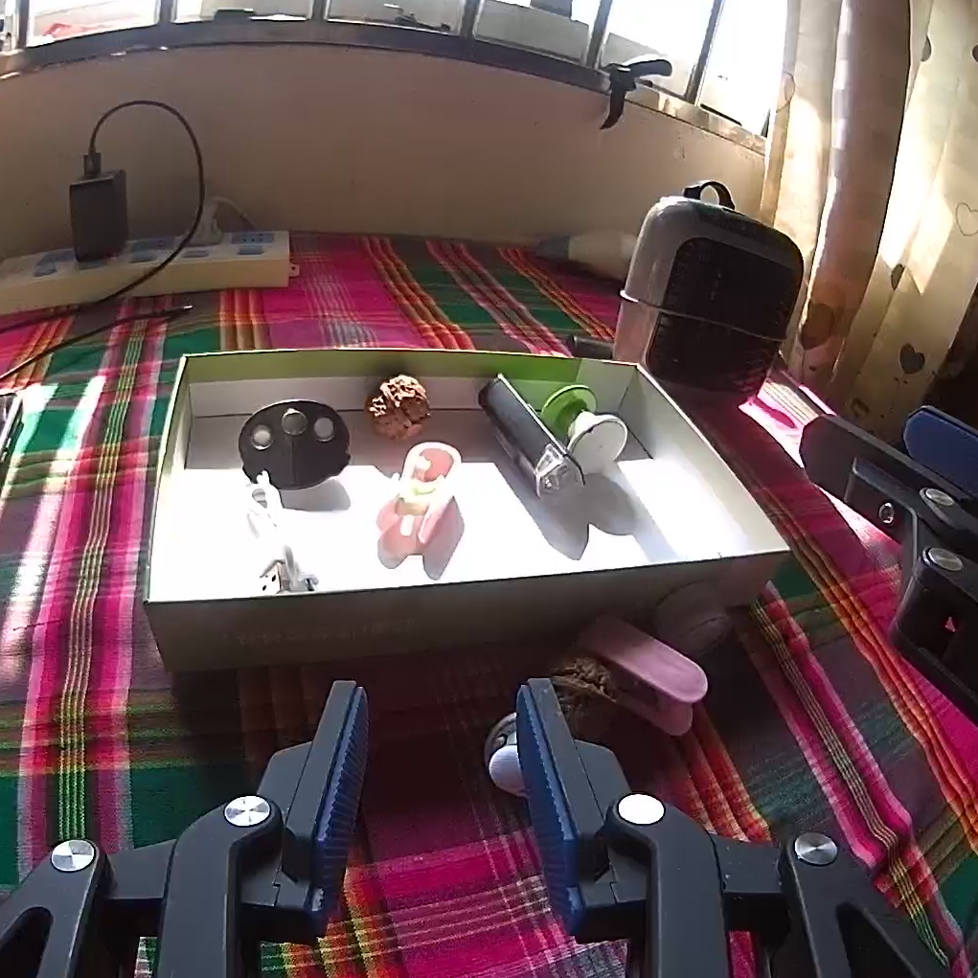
Operator: Check this for me: is the black disc narrower than 0.9 inches? True or false?
Robot: false
Operator: The small heater doesn't move, so does the shallow white box at (442, 611) have to travel farther from the camera or closer to the camera to get to it?
Robot: farther
Operator: Which horizontal direction in the frame leads the green-and-white spool to the pink clip?
Robot: left
Operator: If the robot picked up the green-and-white spool and set it down at the shallow white box at (442, 611), would the object move farther from the camera or closer to the camera?
Robot: closer
Operator: To get the green-and-white spool to the power strip, which way does it have to go in the frame: down or up?
Robot: up
